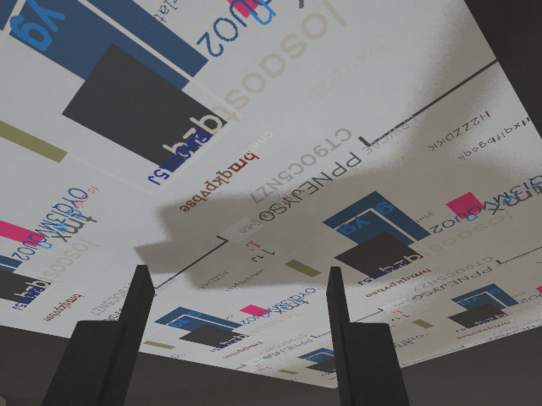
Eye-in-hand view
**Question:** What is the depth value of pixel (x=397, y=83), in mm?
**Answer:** 89mm or so.

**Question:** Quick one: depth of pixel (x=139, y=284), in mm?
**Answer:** The depth is 126mm.

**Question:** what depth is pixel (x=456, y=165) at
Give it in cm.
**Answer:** I'd say 11.4cm.

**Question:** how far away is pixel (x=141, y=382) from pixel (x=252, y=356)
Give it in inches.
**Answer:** Roughly 3.4in.

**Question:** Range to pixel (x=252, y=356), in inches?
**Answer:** Maybe 9.3in.

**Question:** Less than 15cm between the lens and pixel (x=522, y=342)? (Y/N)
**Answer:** N

